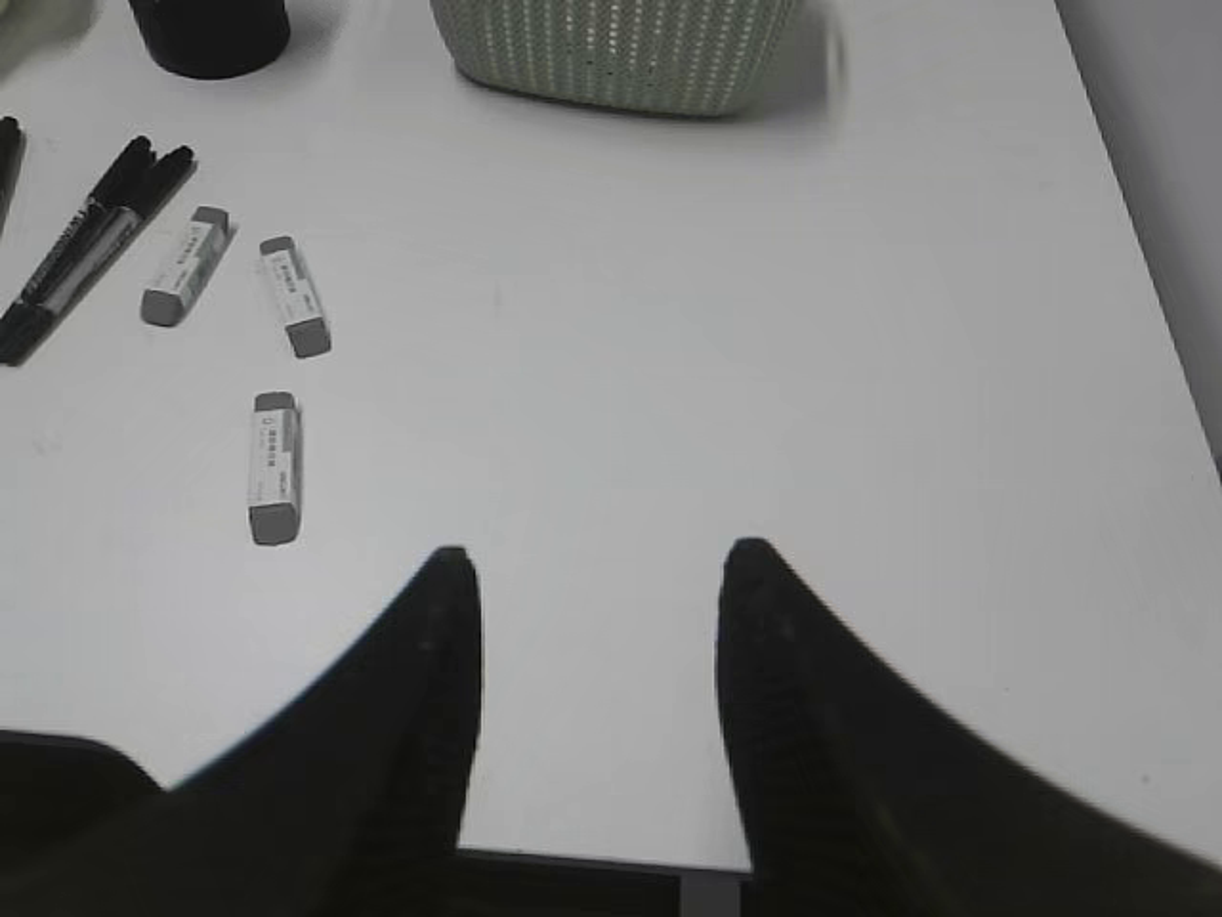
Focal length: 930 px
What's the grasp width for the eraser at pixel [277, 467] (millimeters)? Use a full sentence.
Measured across, the eraser at pixel [277, 467] comes to 19 millimeters.
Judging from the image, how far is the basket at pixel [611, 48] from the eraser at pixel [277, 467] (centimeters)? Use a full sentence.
The direct distance between the basket at pixel [611, 48] and the eraser at pixel [277, 467] works out to 25 centimeters.
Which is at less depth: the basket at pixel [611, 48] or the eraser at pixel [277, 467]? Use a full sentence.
The basket at pixel [611, 48] and the eraser at pixel [277, 467] differ in depth, and the closer of them is the eraser.
